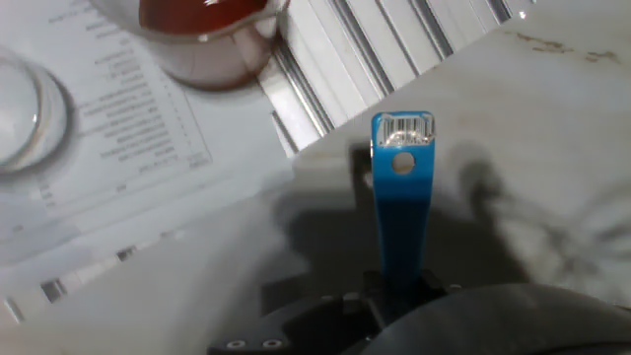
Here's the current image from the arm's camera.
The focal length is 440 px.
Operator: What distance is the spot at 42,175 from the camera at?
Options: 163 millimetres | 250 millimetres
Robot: 250 millimetres
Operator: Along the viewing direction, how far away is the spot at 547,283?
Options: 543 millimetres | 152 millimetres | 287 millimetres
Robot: 287 millimetres
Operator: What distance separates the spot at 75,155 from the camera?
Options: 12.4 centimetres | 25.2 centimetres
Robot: 25.2 centimetres
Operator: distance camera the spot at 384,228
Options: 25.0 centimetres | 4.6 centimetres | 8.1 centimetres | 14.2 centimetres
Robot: 14.2 centimetres
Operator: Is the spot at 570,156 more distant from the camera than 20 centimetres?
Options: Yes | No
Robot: Yes
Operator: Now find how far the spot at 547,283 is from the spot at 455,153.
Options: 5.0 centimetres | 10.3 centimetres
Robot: 10.3 centimetres
